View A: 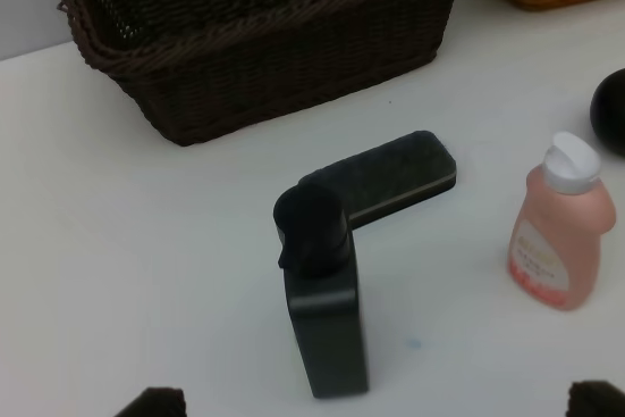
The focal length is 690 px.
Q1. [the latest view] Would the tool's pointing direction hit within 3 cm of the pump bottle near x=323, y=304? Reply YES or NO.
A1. NO

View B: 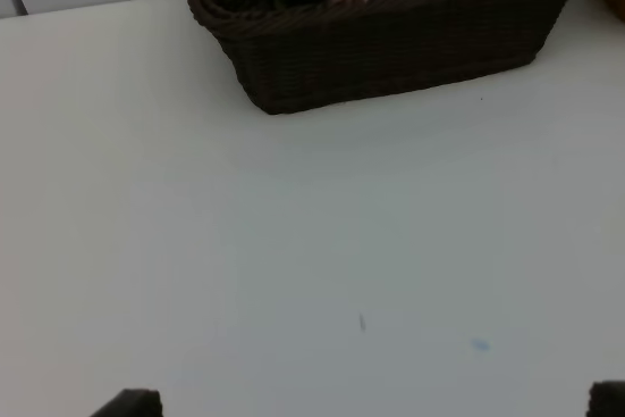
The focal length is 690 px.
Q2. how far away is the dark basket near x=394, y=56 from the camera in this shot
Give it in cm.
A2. About 48.8 cm

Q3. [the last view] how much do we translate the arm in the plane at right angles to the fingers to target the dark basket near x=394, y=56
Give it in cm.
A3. Right: 2.7 cm, up: 0.4 cm

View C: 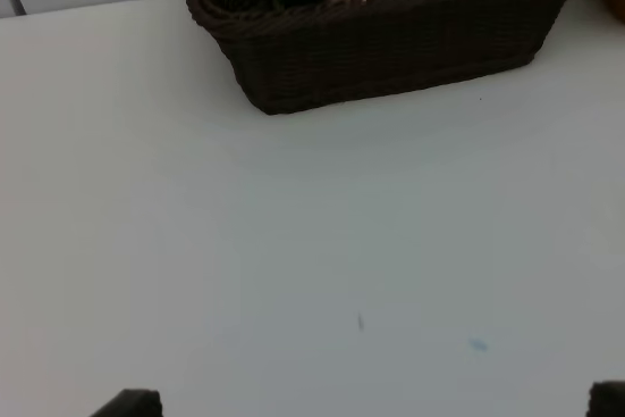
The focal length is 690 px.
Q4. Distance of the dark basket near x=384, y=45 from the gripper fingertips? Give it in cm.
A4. About 38.8 cm

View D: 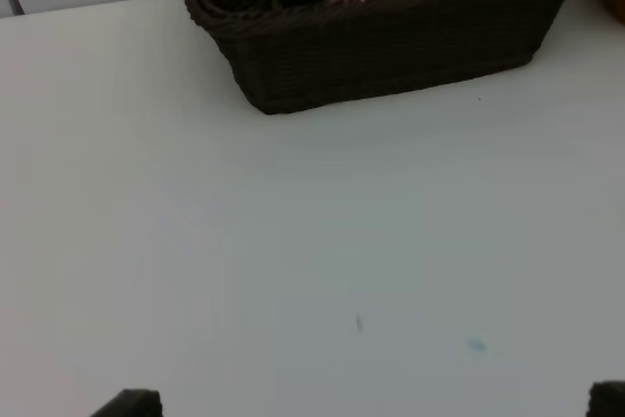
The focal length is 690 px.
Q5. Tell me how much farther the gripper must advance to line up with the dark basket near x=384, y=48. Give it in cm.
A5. About 39.0 cm

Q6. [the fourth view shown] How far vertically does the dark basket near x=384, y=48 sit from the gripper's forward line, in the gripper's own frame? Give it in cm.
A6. Up: 1.1 cm

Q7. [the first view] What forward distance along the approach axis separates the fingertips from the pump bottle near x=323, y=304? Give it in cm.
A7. About 14.0 cm

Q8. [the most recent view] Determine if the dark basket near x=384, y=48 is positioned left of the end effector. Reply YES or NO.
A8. NO

